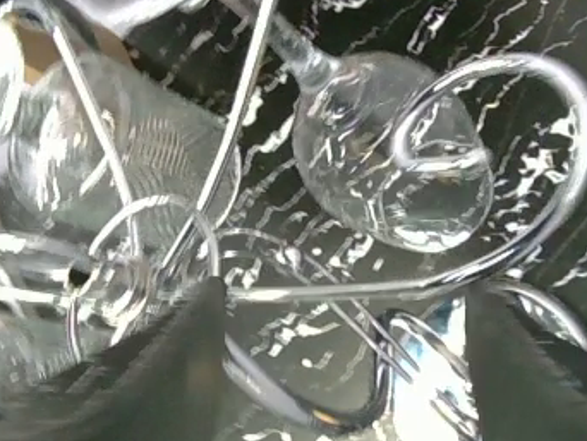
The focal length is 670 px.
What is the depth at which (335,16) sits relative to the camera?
62.8 centimetres

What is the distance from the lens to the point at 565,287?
17.18 inches

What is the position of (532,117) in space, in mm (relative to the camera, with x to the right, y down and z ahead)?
(179, -77, 486)

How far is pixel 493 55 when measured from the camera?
1.703 feet

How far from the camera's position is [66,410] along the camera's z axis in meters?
0.081

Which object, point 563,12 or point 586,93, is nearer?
point 586,93

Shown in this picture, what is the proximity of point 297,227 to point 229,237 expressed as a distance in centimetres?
7.4

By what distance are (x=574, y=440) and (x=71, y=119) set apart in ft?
0.677

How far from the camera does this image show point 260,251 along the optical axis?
593 millimetres

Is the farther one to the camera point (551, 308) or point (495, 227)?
point (495, 227)

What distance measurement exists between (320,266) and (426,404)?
0.148m

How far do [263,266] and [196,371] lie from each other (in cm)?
46.8

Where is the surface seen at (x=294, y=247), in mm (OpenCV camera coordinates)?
(2, 23, 573)

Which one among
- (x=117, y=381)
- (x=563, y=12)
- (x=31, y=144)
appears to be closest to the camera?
(x=117, y=381)

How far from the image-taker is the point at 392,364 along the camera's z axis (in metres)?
0.477

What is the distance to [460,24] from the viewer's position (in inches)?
21.54

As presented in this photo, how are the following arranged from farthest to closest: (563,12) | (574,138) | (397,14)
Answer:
(397,14)
(563,12)
(574,138)

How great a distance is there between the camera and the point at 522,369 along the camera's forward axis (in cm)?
9.5

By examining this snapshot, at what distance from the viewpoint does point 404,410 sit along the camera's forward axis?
46.5 cm

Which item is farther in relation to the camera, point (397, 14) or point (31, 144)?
point (397, 14)

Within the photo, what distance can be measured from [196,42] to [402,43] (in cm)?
25.5

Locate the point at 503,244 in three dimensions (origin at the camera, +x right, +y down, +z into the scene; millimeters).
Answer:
(150, 17, 469)

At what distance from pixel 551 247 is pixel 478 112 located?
0.126 m
